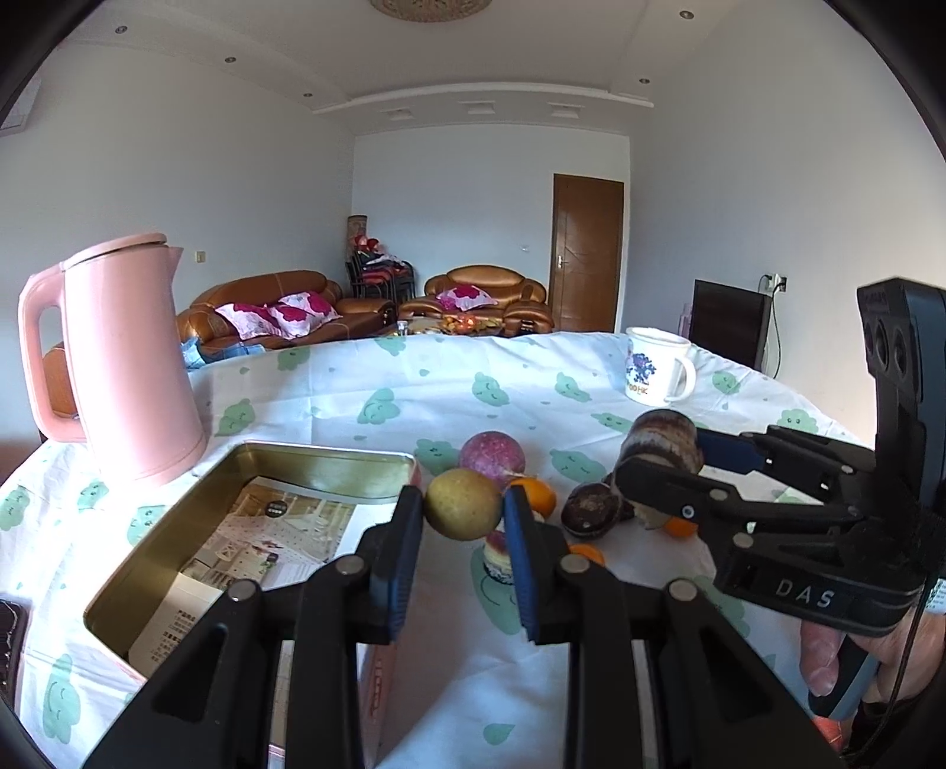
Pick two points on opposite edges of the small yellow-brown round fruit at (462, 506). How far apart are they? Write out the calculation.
True size ≈ 2.4 cm
Edges: (462, 468), (462, 540)
Size in pixels = 540 − 468 = 72 px
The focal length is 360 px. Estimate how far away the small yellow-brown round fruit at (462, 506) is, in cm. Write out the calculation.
Distance from the camera = focal length × true size / size in pixels = 360 × 2.4 / 72 = 12.0 cm
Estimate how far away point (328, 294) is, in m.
3.426
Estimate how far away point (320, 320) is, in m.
2.774
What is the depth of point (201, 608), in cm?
14.7
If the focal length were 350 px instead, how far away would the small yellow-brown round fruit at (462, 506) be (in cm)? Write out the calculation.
Distance from the camera = focal length × true size / size in pixels = 350 × 2.4 / 72 = 11.7 cm
